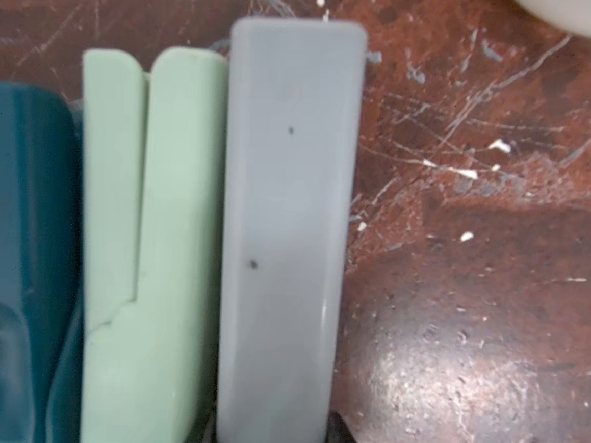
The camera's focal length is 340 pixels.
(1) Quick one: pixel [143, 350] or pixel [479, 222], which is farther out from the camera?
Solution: pixel [479, 222]
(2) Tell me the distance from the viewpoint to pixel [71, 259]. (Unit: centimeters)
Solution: 8.7
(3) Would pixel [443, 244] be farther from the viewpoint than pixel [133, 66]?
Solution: Yes.
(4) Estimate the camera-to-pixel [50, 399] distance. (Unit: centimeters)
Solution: 8.0
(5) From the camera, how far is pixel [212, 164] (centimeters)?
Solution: 8.2
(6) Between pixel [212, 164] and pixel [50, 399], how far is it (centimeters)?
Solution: 7.0
